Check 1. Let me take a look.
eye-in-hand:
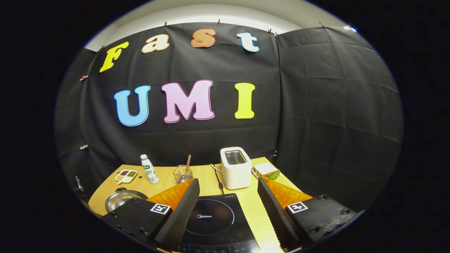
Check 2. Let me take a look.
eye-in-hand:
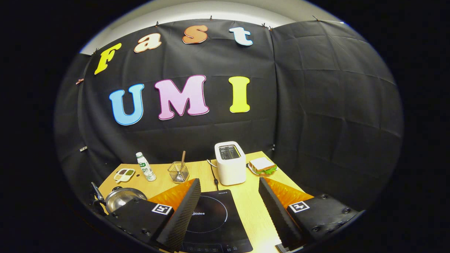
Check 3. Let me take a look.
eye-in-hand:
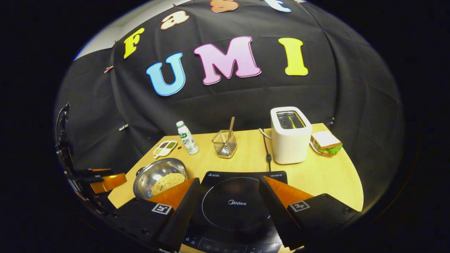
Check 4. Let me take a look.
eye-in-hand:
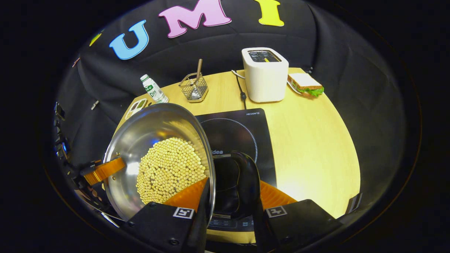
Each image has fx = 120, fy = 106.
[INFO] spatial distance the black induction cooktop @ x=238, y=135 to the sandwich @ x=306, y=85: 12.8 inches
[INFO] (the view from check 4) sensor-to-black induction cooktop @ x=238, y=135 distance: 11.1 inches
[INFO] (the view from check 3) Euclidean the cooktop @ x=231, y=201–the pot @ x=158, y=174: 14.7 inches
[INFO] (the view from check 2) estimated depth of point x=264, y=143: 41.1 inches
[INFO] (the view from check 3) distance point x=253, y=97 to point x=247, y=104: 2.4 inches
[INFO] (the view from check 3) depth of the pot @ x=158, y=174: 17.4 inches
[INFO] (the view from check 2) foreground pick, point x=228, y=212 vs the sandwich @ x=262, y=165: point x=228, y=212
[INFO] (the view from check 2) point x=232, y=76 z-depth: 33.5 inches
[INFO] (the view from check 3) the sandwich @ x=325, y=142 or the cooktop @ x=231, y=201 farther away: the sandwich
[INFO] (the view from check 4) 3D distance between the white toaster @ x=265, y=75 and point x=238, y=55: 18.5 inches
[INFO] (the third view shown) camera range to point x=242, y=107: 30.5 inches
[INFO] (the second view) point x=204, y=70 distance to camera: 31.0 inches
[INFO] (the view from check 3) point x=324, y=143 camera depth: 13.1 inches
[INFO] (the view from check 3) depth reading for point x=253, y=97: 28.7 inches
